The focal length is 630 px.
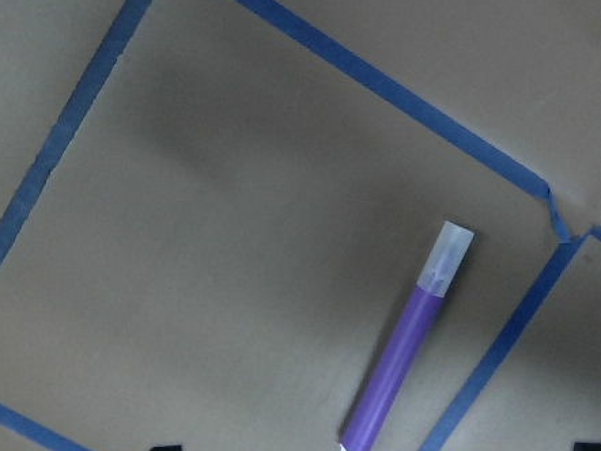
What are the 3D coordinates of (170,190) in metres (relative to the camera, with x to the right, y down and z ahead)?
(-0.062, -0.017, 0.307)

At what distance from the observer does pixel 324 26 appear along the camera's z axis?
294mm

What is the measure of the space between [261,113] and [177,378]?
0.140 meters

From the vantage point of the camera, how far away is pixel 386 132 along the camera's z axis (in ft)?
0.992

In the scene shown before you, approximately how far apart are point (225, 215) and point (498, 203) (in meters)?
0.135

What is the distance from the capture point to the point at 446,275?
1.003 ft

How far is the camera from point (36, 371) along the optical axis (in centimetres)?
32.2

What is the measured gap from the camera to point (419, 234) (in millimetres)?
311

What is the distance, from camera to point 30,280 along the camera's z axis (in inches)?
12.36

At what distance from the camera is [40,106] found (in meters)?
0.300

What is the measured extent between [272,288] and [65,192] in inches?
4.30

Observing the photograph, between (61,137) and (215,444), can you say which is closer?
(61,137)

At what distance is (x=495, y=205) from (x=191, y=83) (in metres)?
0.159

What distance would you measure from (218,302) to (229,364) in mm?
33

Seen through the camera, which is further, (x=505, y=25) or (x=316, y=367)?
(x=316, y=367)

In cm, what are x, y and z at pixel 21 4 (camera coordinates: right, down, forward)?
(-12.7, -10.1, 29.2)

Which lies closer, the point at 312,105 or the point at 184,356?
the point at 312,105

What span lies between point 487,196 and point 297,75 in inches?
4.35

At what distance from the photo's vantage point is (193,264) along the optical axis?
31.3 cm

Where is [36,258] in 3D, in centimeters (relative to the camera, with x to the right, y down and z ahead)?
(-12.8, 1.6, 31.2)

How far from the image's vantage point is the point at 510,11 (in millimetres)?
293
